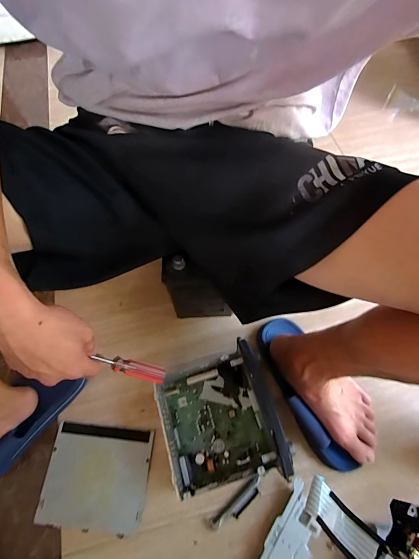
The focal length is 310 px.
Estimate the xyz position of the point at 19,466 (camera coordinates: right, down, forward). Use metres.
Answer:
(-0.336, 0.330, 0.551)

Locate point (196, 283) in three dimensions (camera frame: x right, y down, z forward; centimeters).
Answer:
(-2.2, 0.6, 52.1)

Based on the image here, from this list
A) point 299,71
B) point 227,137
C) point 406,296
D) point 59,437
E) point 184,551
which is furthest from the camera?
point 59,437

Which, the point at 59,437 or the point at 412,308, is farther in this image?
the point at 59,437

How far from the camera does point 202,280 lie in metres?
0.511

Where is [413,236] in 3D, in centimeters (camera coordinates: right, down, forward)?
(17.5, -3.7, 26.7)

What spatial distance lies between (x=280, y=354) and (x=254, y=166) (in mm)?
343

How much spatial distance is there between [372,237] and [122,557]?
1.919ft

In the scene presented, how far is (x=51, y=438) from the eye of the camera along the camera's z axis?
22.37 inches

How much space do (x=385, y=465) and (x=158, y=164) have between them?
2.005ft

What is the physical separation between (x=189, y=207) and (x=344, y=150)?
71.7 cm

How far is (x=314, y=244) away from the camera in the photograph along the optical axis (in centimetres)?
32.5

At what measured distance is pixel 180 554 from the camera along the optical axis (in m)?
0.489

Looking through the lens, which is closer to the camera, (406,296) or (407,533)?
(407,533)

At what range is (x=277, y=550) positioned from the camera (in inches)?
18.39

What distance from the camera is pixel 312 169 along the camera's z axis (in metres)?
0.328

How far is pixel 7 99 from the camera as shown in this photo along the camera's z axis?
102.1 centimetres

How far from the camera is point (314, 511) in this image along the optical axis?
265 mm

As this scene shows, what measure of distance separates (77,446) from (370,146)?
100.7 centimetres

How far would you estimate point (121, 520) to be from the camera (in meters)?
0.508

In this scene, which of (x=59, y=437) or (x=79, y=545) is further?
(x=59, y=437)

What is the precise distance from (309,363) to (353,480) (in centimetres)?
22.9

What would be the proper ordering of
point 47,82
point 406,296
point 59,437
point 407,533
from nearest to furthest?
point 407,533, point 406,296, point 59,437, point 47,82
